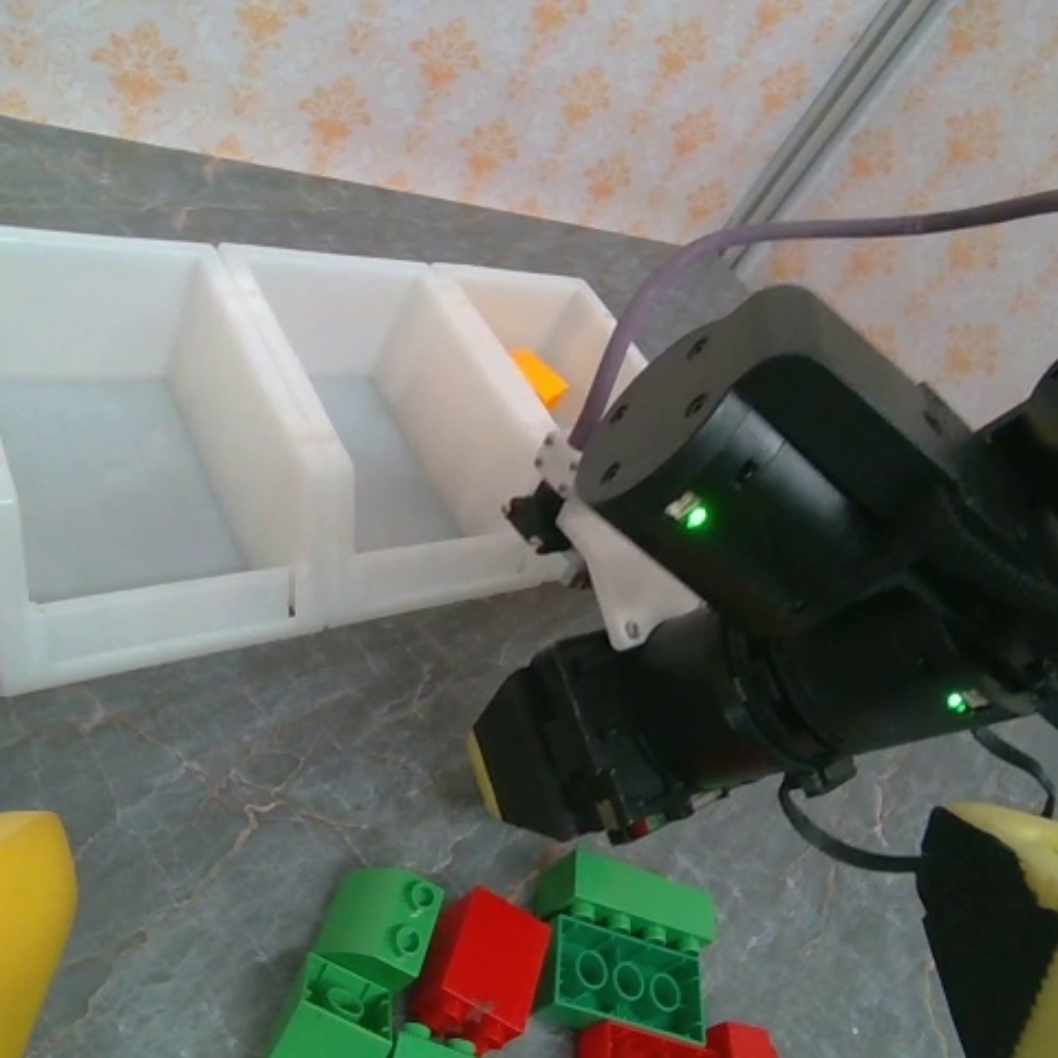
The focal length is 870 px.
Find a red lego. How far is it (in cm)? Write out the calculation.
Location: (477, 986)
Edge pixels: (431, 952), (534, 991)
Span in pixels = √((534 - 431)² + (991 - 952)²) = 110 px
Real span ≈ 3.7 cm
Depth = focal length × real span / span in pixels = 870 × 3.7 / 110 = 29.3 cm
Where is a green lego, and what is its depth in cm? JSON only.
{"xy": [380, 924], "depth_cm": 28.7}
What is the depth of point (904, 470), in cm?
18.7
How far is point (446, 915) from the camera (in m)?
0.308
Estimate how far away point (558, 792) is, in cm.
29.5
